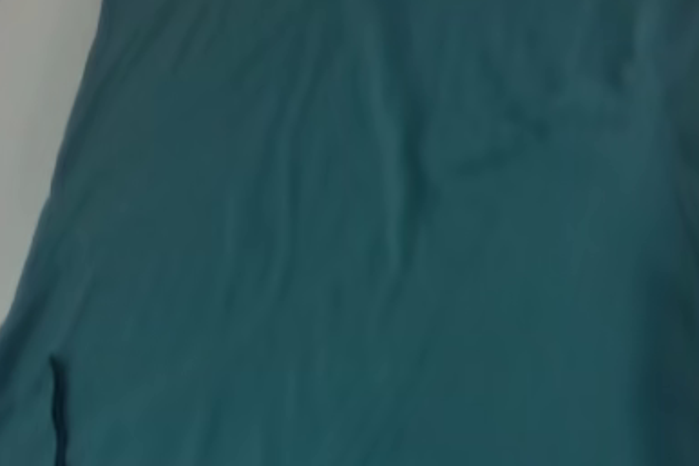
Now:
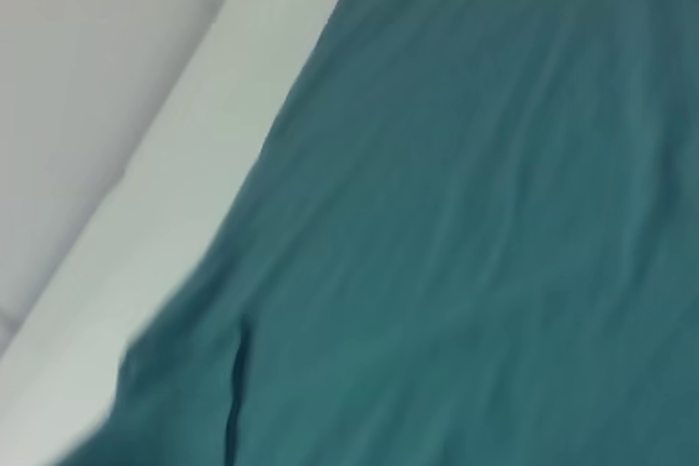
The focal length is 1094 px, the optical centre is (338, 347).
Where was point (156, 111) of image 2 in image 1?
out of view
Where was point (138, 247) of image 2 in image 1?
out of view
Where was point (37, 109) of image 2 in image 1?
out of view
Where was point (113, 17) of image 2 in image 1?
out of view
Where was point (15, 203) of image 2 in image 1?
out of view
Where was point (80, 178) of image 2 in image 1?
out of view
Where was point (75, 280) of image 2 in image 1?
out of view
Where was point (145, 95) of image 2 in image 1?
out of view
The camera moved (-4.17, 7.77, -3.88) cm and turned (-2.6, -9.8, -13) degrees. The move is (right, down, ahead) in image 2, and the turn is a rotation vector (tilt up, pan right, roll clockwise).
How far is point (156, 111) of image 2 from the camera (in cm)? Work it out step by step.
Match in image 1: out of view, so can't triangulate
Depth by eye ≈ 108.4 cm
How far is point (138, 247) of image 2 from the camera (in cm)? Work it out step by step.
Match in image 1: out of view, so can't triangulate
Depth by eye ≈ 84.0 cm
